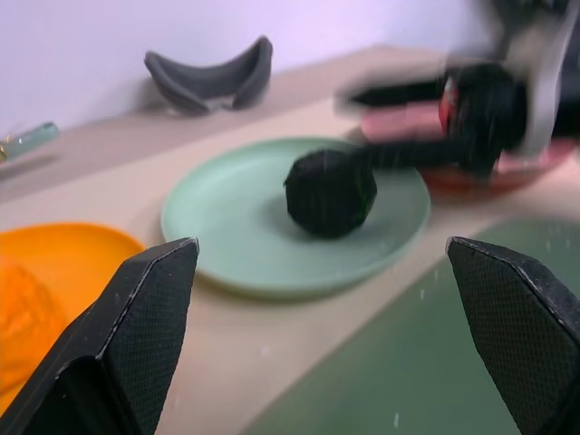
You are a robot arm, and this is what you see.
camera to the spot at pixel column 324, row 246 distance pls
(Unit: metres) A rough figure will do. It's about 0.25 metres away.
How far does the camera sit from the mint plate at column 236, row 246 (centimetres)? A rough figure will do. It's about 25 centimetres away.
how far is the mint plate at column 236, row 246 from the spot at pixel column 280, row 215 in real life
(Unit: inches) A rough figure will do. Around 2 inches.
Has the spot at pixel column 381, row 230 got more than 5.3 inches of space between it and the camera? Yes
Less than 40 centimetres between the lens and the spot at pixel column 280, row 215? Yes
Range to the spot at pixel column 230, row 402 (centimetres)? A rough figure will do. The spot at pixel column 230, row 402 sits about 16 centimetres away.
